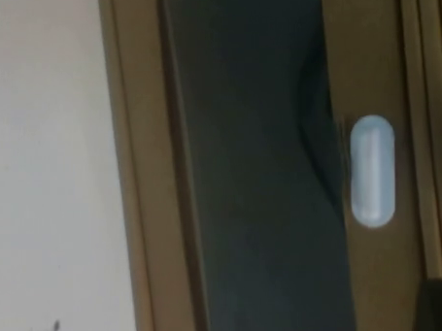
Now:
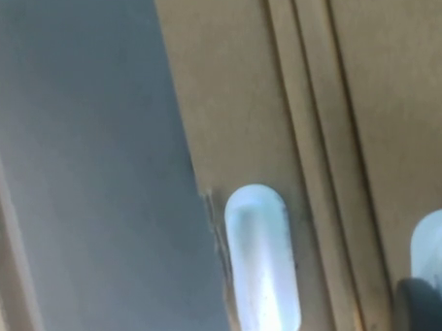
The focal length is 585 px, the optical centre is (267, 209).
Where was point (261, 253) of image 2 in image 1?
[374, 162]
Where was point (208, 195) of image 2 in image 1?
[340, 120]
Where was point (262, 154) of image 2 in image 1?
[382, 96]
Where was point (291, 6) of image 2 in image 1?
out of view
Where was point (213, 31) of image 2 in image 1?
[358, 11]
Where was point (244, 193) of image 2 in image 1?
[366, 121]
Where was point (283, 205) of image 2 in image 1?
[392, 131]
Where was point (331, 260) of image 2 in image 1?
[421, 170]
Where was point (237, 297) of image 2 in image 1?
[352, 192]
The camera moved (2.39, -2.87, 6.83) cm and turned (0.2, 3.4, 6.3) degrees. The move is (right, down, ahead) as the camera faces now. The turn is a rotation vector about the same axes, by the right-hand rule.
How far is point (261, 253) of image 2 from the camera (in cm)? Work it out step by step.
Same point in image 1: (374, 162)
Lens distortion: small
With the camera's turn undone = (374, 162) rotated by (-0.2, -3.4, -6.3) degrees = (333, 155)
Disparity in y = 155 - 253 = -98 px
Pixels from centre = 155 - 209 = -54 px
Depth = (focal length * move down - pixels from centre * move ahead) / disparity = (585 * (-2.87) - (-54) * 6.83) / (-98) = (-1678.95 - (-368.82)) / (-98) = -1310.13 / (-98) = 13.4 cm
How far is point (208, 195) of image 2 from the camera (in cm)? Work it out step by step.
Same point in image 1: (340, 120)
Lens distortion: small
With the camera's turn undone = (340, 120) rotated by (-0.2, -3.4, -6.3) degrees = (295, 117)
Disparity in x = 295 - 208 = 87 px
Pixels from centre = 295 - 267 = 28 px
Depth = (focal length * move right - pixels from centre * move ahead) / disparity = (585 * 2.39 - 28 * 6.83) / 87 = (1398.15 - 191.24) / 87 = 1206.91 / 87 = 13.9 cm
